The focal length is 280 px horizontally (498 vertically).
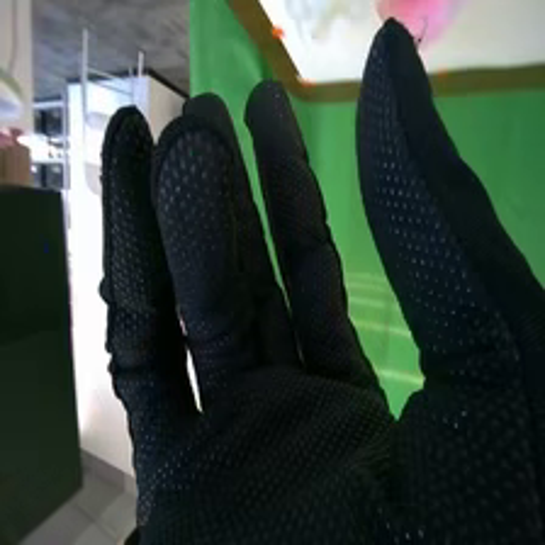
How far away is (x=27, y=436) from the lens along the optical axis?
480 mm

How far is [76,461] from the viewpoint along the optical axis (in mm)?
553

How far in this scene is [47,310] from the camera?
49.5 centimetres

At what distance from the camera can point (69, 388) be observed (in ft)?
1.750

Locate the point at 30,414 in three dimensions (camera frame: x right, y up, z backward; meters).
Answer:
(-0.432, -0.143, -0.481)

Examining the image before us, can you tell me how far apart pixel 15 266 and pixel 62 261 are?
0.215 ft

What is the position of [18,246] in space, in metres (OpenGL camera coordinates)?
(-0.433, 0.022, -0.459)

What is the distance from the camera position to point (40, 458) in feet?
1.633

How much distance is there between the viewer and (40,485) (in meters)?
0.500

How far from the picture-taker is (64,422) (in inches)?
20.85

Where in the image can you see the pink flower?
[419,15]

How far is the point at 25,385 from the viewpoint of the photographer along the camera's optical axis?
1.550 feet
